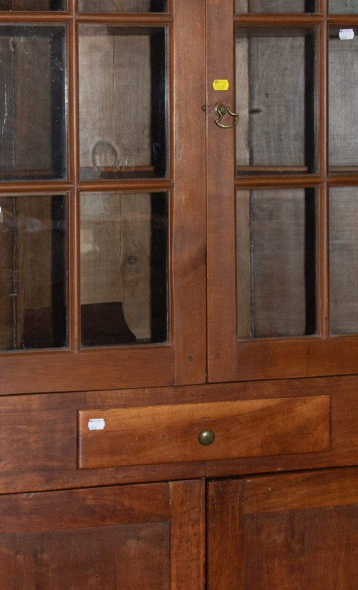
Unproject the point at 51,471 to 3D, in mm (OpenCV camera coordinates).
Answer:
(-232, 321, 2383)

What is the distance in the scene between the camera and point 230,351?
2481 millimetres

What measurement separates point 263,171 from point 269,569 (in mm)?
768

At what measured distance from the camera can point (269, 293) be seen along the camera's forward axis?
2.56 meters

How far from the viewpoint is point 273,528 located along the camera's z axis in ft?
8.32

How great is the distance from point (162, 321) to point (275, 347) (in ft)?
0.74

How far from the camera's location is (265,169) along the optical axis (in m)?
2.57

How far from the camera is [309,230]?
8.48 feet

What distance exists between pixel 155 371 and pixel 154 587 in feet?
1.34

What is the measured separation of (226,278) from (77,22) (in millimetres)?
540

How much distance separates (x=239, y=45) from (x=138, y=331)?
0.60 m

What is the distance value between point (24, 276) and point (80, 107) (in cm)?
33

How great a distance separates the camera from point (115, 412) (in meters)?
2.41

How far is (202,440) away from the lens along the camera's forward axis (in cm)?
246

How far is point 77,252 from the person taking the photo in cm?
239

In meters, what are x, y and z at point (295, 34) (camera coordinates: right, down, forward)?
(0.22, -0.50, 2.57)

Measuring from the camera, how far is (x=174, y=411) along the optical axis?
96.2 inches

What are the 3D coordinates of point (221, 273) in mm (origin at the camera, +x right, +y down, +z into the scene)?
(79, -39, 2480)
